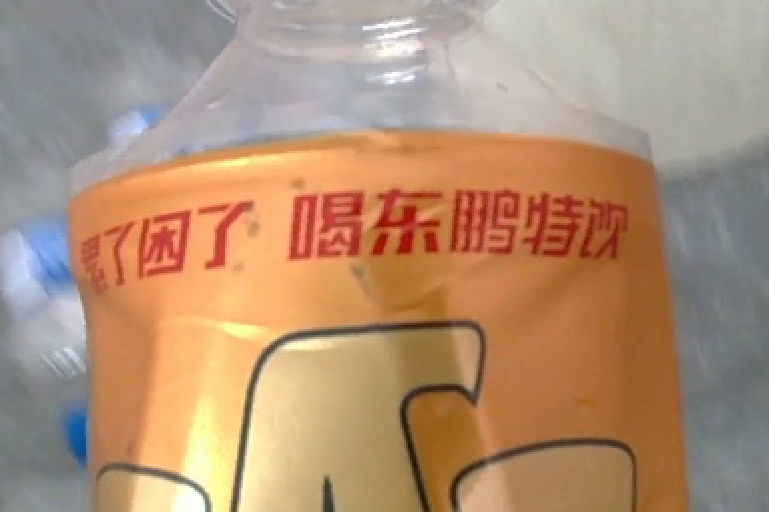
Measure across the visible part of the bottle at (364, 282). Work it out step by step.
Actual size ~ 4.8 cm
Edges: (84, 299), (663, 264)
Size in the image = sqrt((663 - 84)**2 + (299 - 264)**2) = 580 px
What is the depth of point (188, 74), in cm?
48.1
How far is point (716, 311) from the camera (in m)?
0.30
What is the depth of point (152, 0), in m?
0.53
